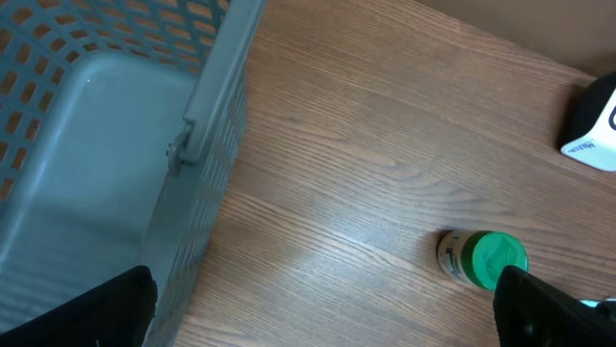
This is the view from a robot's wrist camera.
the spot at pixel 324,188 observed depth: 42.8 centimeters.
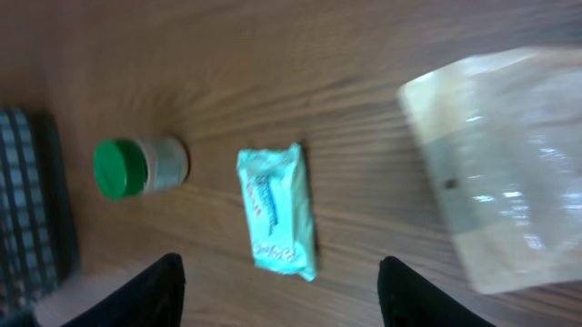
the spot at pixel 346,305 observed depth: 28.3 centimeters.
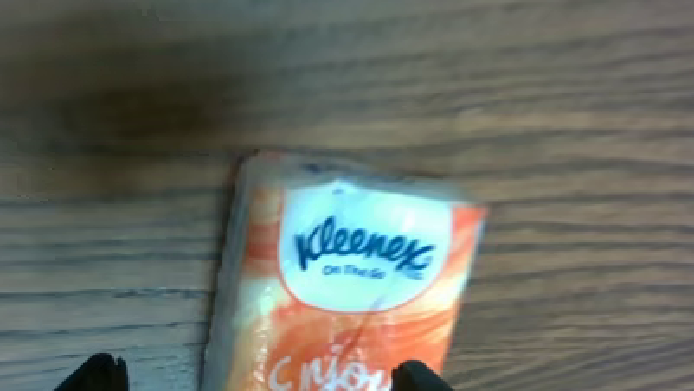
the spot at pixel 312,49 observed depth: 12.7 centimeters.
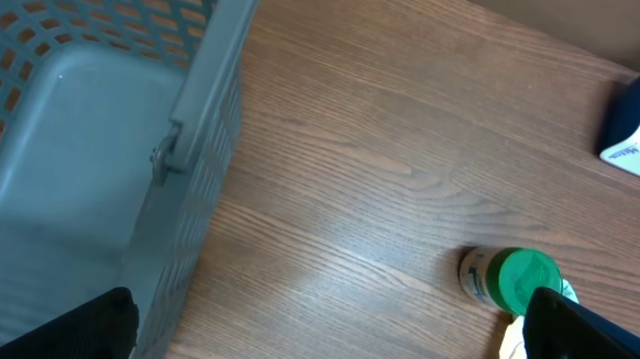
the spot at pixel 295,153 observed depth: 43.5 centimeters.
